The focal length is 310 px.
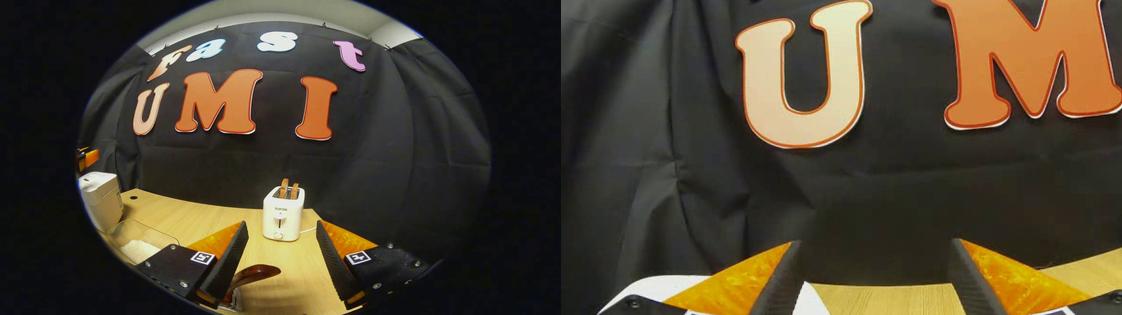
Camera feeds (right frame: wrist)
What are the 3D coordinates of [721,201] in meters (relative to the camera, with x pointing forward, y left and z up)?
(0.769, 0.318, -0.139)

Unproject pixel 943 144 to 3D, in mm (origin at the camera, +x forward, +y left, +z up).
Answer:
(522, -180, 23)

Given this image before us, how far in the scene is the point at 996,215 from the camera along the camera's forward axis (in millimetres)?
536

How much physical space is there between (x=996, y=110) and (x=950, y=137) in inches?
3.91

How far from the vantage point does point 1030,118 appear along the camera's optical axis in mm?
454

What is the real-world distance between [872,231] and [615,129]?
2.252 ft

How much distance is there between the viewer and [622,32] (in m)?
0.64

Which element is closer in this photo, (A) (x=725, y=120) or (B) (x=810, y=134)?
(B) (x=810, y=134)

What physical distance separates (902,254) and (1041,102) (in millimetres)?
439

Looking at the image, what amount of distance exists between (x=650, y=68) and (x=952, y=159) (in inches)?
33.11

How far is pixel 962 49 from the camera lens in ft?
1.53

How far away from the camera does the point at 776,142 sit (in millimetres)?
638

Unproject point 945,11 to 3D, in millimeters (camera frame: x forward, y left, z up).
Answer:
(470, -187, 298)

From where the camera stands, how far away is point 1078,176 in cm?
46.6

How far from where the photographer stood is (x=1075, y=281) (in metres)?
0.47

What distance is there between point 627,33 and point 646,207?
551 mm

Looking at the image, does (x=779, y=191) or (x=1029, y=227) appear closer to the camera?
(x=1029, y=227)

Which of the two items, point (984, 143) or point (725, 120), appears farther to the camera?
point (725, 120)

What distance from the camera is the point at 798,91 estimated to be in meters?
0.62

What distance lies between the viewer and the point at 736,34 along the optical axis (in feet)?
2.31

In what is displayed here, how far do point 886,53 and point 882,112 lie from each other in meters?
0.13
